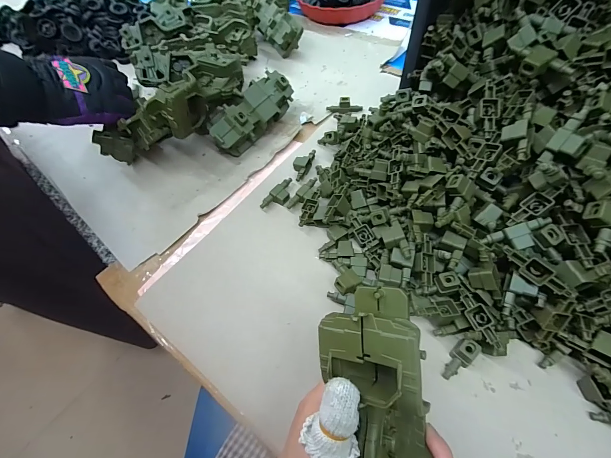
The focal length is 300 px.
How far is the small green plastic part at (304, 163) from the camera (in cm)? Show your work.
Edge pixels: (313, 149), (297, 181)
True size ≈ 5.9 cm
Size in pixels = √((313 − 297)² + (181 − 149)²) = 36 px
Depth = focal length × true size ÷ size in pixels = 300 × 5.9 ÷ 36 = 49.2 cm
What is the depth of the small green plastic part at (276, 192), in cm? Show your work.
Edge pixels: (291, 178), (261, 208)
True size ≈ 6.6 cm
Size in pixels = √((291 − 261)² + (208 − 178)²) = 42 px
Depth = focal length × true size ÷ size in pixels = 300 × 6.6 ÷ 42 = 47.1 cm
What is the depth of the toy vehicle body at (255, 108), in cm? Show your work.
Edge pixels: (216, 146), (288, 80)
True size ≈ 17.7 cm
Size in pixels = √((288 − 216)² + (146 − 80)²) = 98 px
Depth = focal length × true size ÷ size in pixels = 300 × 17.7 ÷ 98 = 54.2 cm
